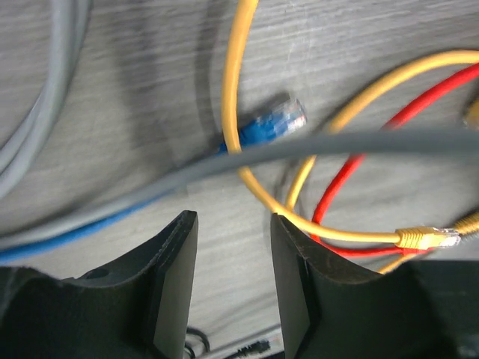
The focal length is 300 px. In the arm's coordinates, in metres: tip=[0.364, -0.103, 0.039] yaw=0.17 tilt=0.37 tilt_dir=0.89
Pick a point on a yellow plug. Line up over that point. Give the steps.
Yellow plug: pixel (423, 238)
Spot straight below the gripper: (222, 191)
Gap right in the image ≈ 0.127 m
Gap up in the image ≈ -0.042 m
Image right, in the arm's axes = (cos(yaw), sin(yaw)) = (cos(0.17), sin(0.17)) = (0.986, 0.169)
Image up, in the arm's axes = (-sin(yaw), cos(yaw)) = (-0.169, 0.986)
Move = gap right × image right + gap up × image up = 0.127 × (0.986, 0.169) + (-0.042) × (-0.169, 0.986) = (0.132, -0.020) m
New position = tip + move = (0.364, -0.103) + (0.132, -0.020) = (0.496, -0.123) m
Length of the move = √(0.132² + (-0.020)²) = 0.134 m
Already lined up (within 0.02 m)? 0.134 ≥ 0.02, so no
